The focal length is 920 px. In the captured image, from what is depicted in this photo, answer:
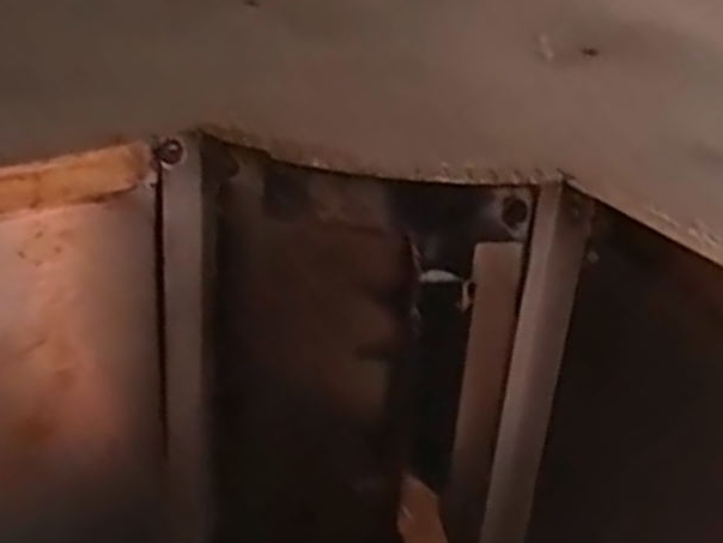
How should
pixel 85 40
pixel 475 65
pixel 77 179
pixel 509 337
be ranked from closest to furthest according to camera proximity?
pixel 77 179, pixel 509 337, pixel 475 65, pixel 85 40

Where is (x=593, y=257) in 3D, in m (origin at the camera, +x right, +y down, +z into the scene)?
(0.128, -0.008, 0.504)

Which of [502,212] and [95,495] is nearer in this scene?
[502,212]

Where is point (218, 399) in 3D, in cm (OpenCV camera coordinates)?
(-9.0, 8.0, 58.2)

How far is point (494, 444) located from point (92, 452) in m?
0.25

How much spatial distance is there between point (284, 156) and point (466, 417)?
7.93 inches

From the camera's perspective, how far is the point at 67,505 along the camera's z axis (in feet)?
1.88

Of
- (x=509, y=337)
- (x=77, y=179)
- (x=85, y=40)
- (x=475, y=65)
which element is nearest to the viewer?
(x=77, y=179)

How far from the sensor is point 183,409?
1.913 feet

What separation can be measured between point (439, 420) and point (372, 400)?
44mm

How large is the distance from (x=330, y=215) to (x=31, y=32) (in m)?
0.61

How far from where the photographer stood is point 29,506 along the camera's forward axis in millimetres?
562

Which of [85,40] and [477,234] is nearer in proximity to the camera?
[477,234]

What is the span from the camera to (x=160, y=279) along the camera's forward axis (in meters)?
0.55

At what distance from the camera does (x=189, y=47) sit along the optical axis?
3.620ft

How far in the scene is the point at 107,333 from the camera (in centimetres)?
54.6

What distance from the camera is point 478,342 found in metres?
0.54

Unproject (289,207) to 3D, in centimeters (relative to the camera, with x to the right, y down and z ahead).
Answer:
(-4.1, -3.6, 52.2)

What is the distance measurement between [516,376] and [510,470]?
73mm

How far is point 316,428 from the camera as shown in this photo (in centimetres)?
59.2

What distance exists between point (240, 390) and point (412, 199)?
0.569 ft

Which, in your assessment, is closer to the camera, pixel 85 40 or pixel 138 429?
pixel 138 429

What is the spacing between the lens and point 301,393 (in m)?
0.58
